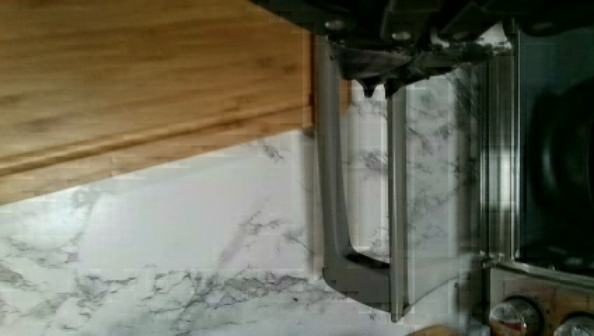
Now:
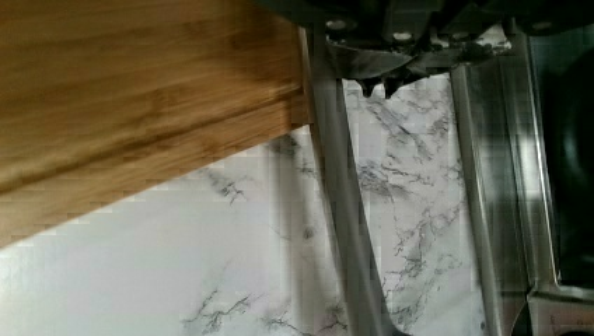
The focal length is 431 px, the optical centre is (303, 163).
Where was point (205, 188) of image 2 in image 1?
[260, 151]
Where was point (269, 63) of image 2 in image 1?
[307, 81]
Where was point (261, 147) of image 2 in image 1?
[297, 131]
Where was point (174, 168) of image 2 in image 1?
[243, 138]
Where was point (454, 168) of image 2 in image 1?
[452, 163]
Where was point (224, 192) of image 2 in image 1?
[271, 156]
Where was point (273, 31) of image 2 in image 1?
[313, 62]
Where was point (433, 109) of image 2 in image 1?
[440, 117]
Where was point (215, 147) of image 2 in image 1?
[267, 129]
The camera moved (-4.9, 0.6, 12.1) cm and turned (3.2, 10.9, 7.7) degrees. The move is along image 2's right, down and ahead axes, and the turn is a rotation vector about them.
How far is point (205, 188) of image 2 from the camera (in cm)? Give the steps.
In image 1: (260, 151)
Lens distortion: small
With the camera's turn undone = (260, 151) rotated by (-3.2, -10.9, -7.7) degrees = (175, 187)
Parallax in x = 175 - 205 = -30 px
Pixels from centre = 175 - 303 = -128 px
Depth = (focal length * move right - pixels from centre * move ahead) / parallax = (431 * (-4.9) - (-128) * 12.1) / (-30) = (-2111.9 - (-1548.8)) / (-30) = -563.1 / (-30) = 18.8 cm
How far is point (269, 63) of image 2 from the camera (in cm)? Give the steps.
In image 1: (307, 81)
Lens distortion: small
With the camera's turn undone = (307, 81) rotated by (-3.2, -10.9, -7.7) degrees = (215, 110)
Parallax in x = 215 - 269 = -54 px
Pixels from centre = 215 - 303 = -88 px
Depth = (focal length * move right - pixels from centre * move ahead) / parallax = (431 * (-4.9) - (-88) * 12.1) / (-54) = (-2111.9 - (-1064.8)) / (-54) = -1047.1 / (-54) = 19.4 cm
